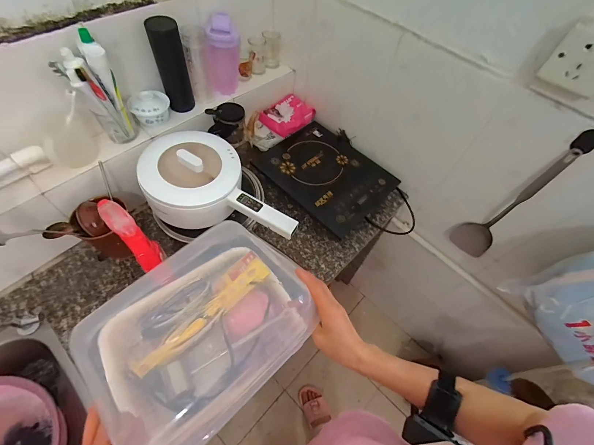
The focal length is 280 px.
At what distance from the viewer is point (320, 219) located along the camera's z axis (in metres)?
0.751

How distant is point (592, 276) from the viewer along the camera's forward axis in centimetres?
53.4

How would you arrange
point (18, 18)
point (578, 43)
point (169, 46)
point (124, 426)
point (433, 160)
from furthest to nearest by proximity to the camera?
point (433, 160)
point (169, 46)
point (18, 18)
point (578, 43)
point (124, 426)

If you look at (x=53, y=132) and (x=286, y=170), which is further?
(x=286, y=170)

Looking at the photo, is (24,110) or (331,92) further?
(331,92)

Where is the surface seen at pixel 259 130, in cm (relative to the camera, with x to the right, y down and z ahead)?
(-12.2, -30.1, 92.9)

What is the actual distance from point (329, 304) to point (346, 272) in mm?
1213

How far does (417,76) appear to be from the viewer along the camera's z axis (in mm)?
676

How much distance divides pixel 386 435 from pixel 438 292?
935 millimetres

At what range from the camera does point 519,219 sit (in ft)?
2.595

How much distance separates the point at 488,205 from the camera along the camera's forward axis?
72.7 cm

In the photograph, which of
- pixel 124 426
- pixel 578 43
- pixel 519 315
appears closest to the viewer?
pixel 124 426

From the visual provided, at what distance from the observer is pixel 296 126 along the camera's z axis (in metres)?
0.893

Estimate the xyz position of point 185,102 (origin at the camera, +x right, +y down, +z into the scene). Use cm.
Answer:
(-29.4, -31.7, 74.8)

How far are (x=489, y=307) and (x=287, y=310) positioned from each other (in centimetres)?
88.4

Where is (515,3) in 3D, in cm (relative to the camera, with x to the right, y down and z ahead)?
(37.5, -37.5, 48.5)

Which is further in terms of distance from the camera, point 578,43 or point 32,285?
point 32,285

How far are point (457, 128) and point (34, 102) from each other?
2.925ft

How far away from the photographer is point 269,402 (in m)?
1.308

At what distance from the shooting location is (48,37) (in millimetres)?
499

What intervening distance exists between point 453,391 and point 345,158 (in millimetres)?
662

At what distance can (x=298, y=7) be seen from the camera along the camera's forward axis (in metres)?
0.754

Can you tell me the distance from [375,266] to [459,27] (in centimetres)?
106.6
